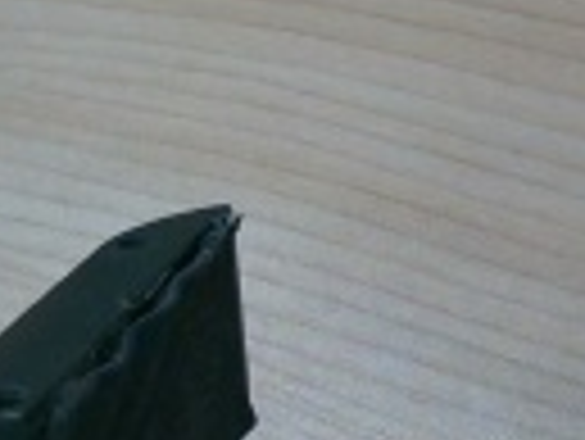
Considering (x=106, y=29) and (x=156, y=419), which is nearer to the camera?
(x=156, y=419)

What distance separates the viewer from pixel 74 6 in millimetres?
211

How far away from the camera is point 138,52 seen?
0.200 metres

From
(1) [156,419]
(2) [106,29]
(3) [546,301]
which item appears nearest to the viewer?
(1) [156,419]

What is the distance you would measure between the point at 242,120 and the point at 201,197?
17mm

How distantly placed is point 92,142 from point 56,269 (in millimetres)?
26

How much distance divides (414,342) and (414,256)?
0.051ft

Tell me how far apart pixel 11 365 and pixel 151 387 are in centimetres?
1.1

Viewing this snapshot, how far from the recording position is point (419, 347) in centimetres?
15.1

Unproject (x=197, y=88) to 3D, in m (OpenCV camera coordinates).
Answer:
(-0.016, -0.024, 0.191)

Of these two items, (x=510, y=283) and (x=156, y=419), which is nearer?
(x=156, y=419)

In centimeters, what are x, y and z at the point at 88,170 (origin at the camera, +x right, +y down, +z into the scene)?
(-3.4, -0.9, 18.6)

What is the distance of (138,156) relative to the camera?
18.5cm

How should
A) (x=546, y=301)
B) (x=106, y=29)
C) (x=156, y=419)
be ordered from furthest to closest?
(x=106, y=29)
(x=546, y=301)
(x=156, y=419)

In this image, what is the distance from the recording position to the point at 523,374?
0.145 meters

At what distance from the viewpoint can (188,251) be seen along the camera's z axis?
0.092 meters

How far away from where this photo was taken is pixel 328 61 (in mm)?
188

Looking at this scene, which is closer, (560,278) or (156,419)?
(156,419)

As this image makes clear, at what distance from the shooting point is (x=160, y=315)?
8.3cm

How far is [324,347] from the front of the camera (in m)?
0.156

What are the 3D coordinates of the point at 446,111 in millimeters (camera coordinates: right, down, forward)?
(28, -20, 175)

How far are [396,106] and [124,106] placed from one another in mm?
50
